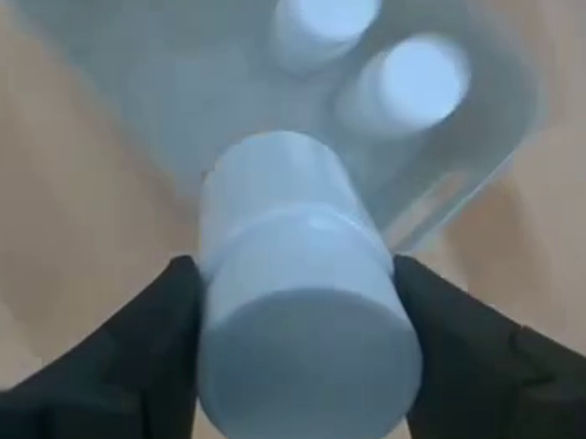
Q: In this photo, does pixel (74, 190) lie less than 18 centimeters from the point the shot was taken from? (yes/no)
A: No
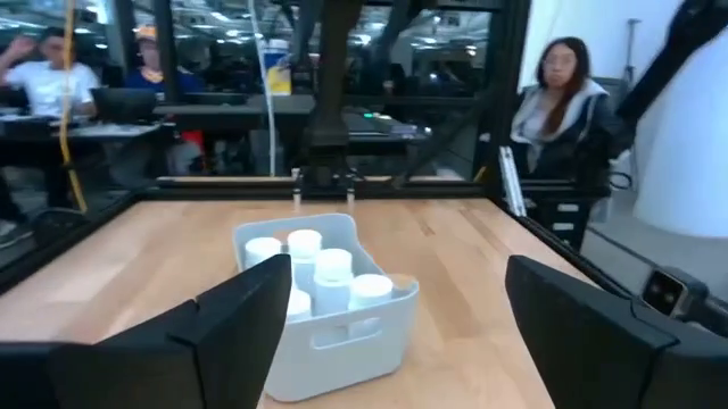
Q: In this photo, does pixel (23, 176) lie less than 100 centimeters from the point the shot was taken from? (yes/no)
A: No
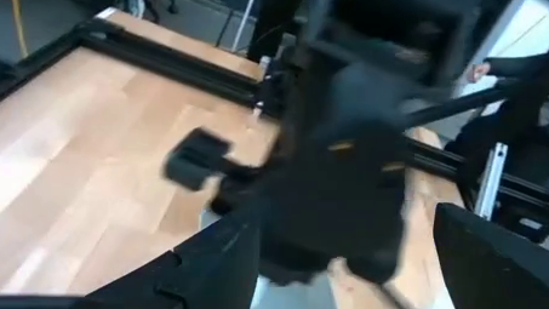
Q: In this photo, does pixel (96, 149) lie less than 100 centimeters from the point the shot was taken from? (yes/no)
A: Yes
